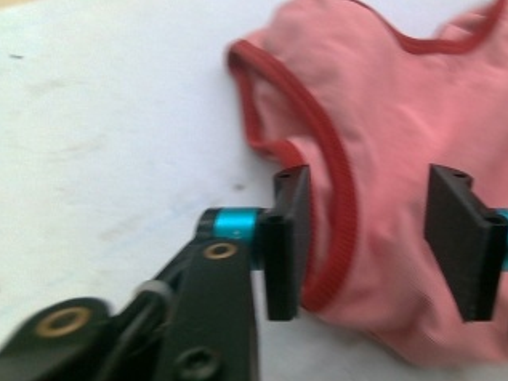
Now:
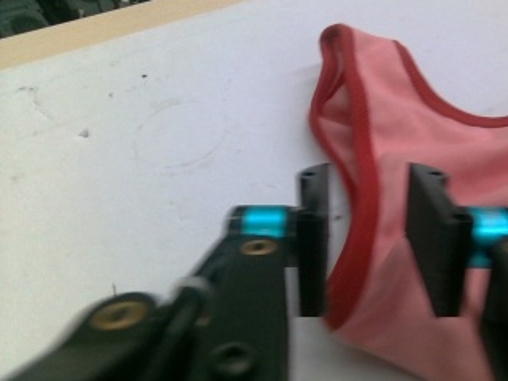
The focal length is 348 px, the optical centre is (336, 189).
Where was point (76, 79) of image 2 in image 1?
out of view
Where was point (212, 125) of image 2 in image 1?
[103, 106]
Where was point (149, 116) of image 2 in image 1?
[27, 100]
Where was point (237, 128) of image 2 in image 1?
[132, 108]
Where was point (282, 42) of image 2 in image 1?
[180, 18]
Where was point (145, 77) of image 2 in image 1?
[18, 59]
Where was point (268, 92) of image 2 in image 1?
[165, 69]
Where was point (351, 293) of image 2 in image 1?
moved
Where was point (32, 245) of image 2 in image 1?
out of view
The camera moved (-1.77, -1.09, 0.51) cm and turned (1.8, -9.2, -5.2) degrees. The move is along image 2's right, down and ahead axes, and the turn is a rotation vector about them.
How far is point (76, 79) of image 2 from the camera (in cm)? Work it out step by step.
In image 1: out of view, so can't triangulate
Estimated depth ~ 21.6 cm
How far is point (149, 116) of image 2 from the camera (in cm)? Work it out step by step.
In image 1: (27, 100)
Lens distortion: small
Corrected for the turn = (27, 100) rotated by (-1.8, 9.2, 5.2) degrees = (124, 99)
Shift in x = 124 - 149 = -25 px
Pixels from centre = 124 - 336 = -212 px
Depth = (focal length * move right - pixels from centre * move ahead) / shift = (348 * (-1.77) - (-212) * 0.51) / (-25) = (-615.96 - (-108.12)) / (-25) = -507.84 / (-25) = 20.3 cm
